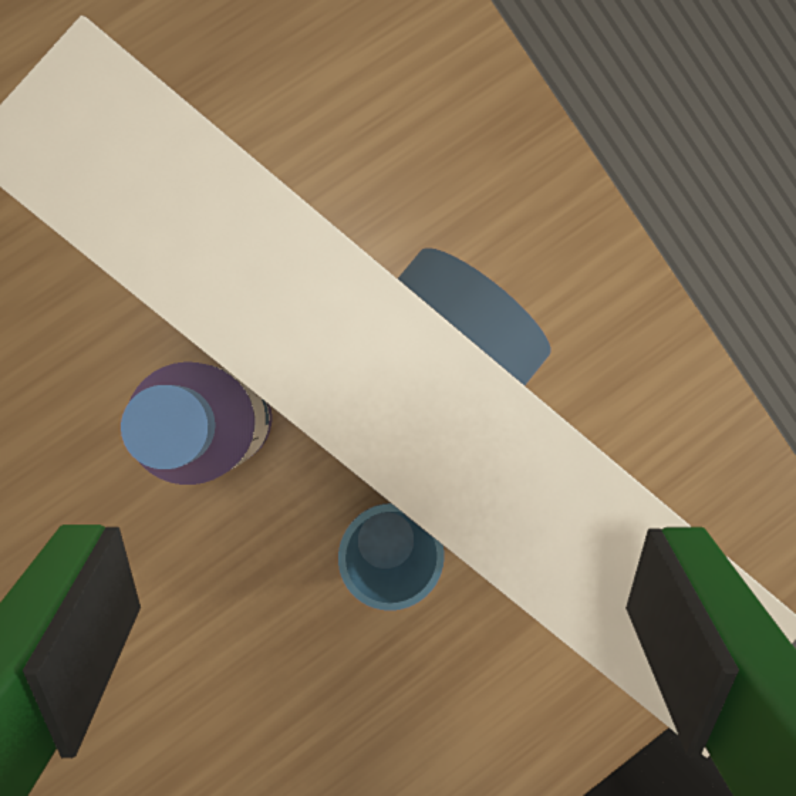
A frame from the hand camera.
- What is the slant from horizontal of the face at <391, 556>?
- 0°
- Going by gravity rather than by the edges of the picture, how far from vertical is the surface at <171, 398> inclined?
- 90°
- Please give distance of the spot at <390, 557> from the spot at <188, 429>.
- 15.6 cm
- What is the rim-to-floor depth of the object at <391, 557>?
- 3.6 cm
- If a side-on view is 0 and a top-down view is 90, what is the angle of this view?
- 85°
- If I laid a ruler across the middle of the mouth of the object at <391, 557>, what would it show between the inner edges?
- 4.4 cm
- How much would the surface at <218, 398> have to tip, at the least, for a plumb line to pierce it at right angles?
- 63°
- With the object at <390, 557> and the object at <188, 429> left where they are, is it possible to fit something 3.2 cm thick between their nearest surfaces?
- yes
